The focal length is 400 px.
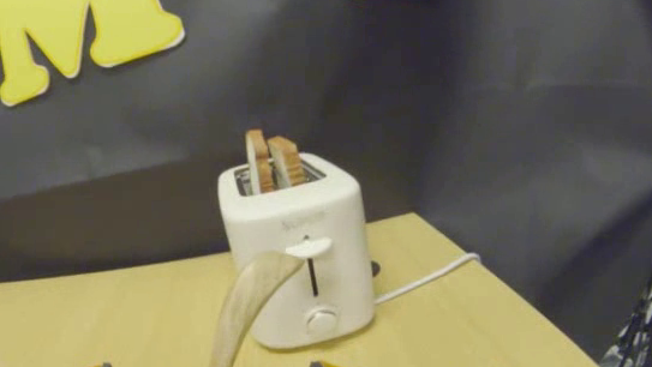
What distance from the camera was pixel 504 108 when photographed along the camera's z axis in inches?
21.21

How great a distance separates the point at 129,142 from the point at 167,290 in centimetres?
25.1

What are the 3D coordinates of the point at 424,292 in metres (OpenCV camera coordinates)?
(0.118, 0.132, 0.427)

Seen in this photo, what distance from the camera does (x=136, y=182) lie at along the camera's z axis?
0.534 m

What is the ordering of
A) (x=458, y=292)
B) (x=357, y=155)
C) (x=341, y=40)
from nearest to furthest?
1. (x=458, y=292)
2. (x=341, y=40)
3. (x=357, y=155)

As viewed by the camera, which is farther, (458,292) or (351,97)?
(351,97)

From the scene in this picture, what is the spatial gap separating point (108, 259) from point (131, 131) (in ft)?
0.864

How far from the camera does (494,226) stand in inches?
23.59

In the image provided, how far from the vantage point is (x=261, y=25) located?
0.479 meters

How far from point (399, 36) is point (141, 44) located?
13.85 inches

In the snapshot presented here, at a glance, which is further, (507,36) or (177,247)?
(177,247)

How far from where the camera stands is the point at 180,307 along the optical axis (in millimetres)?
448

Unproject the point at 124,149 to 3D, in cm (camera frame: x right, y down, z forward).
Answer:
(-28.6, -6.3, 51.7)

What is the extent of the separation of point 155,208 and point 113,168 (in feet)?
0.311

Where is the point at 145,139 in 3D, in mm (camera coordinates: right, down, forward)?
(-249, -76, 516)

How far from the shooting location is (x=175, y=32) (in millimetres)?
475

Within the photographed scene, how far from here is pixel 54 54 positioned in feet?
1.552

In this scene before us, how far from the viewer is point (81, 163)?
517 mm

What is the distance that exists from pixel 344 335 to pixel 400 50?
1.340ft

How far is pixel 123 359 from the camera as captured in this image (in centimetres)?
34.1

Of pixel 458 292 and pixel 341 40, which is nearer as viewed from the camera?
pixel 458 292

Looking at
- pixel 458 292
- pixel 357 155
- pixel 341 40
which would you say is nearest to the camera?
pixel 458 292

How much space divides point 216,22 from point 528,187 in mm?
522
